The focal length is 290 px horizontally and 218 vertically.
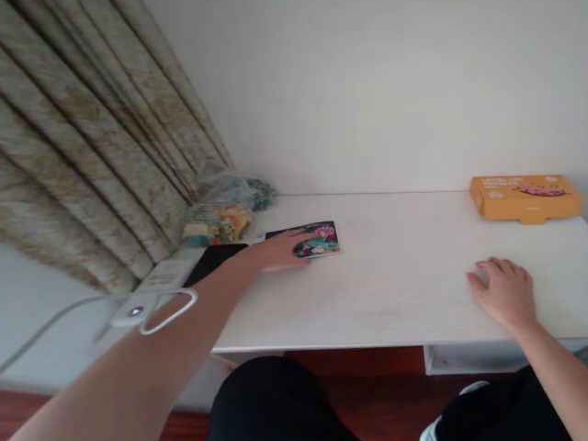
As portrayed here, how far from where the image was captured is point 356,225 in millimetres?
706

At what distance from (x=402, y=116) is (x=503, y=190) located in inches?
28.20

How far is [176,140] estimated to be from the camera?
65.4 centimetres

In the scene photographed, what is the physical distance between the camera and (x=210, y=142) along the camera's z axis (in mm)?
708

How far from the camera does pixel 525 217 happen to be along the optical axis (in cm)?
51.7

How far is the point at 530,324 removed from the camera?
13.21 inches

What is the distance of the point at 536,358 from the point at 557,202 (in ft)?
1.420

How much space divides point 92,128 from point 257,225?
376 mm

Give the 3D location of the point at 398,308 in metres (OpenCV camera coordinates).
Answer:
(0.166, 0.189, 0.459)

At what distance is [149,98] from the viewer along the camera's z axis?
571 mm

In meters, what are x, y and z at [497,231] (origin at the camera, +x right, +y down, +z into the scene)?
(0.439, 0.041, 0.540)

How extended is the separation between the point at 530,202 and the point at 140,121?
2.609 ft

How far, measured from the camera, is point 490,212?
0.538 m

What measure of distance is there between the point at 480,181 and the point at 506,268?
0.302 m

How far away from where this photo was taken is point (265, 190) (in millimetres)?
790

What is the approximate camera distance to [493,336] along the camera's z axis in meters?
0.378

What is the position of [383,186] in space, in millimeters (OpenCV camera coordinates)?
(363, -183, 1148)

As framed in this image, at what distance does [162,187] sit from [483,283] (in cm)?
63.5
